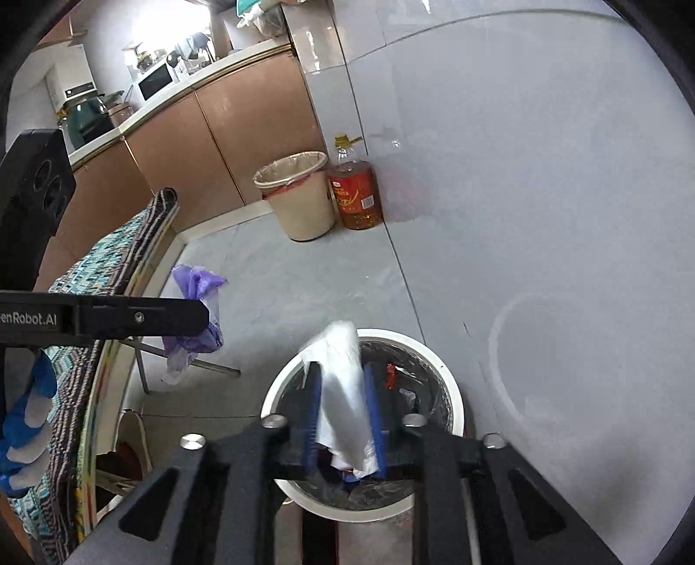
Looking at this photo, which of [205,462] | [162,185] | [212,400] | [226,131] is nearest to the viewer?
[205,462]

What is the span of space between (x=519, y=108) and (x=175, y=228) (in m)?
1.550

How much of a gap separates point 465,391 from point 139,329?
0.369m

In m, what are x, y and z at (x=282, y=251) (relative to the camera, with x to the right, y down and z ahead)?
(-0.235, -0.195, 0.997)

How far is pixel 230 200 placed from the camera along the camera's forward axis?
1156 millimetres

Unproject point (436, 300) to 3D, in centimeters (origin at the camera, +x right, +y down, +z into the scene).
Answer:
(15.1, -0.2, 41.8)

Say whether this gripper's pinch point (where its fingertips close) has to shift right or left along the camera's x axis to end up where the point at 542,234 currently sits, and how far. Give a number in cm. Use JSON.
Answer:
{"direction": "right", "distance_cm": 10.4}

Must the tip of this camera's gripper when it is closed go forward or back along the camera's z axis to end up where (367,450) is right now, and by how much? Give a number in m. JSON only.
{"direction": "back", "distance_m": 0.025}

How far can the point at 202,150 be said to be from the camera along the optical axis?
36.81 inches

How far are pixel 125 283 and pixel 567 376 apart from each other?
0.404 m

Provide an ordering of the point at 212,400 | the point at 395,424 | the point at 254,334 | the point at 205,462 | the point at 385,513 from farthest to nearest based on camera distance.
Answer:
the point at 254,334 → the point at 212,400 → the point at 385,513 → the point at 395,424 → the point at 205,462

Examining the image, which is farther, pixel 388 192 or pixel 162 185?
pixel 162 185

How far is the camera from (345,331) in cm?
13.2

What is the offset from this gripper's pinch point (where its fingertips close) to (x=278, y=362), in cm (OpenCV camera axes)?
(-17.4, 12.3, 55.2)

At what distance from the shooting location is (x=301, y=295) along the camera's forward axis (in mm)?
822

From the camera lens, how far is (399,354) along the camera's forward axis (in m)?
0.359

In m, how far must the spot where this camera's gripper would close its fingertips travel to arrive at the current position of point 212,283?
0.103

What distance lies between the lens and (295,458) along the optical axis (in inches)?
2.61

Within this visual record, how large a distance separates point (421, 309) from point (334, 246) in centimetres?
45.4

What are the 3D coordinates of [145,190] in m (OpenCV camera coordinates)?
(-0.988, -0.558, 0.971)

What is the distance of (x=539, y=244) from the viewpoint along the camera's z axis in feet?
0.379

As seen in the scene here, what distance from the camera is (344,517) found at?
0.710 ft

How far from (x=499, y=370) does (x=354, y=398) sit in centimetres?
16.7

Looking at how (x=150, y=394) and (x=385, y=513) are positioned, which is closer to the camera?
(x=385, y=513)

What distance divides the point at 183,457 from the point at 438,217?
0.328 meters

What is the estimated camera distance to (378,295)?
2.480 ft

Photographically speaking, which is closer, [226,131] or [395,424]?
[395,424]
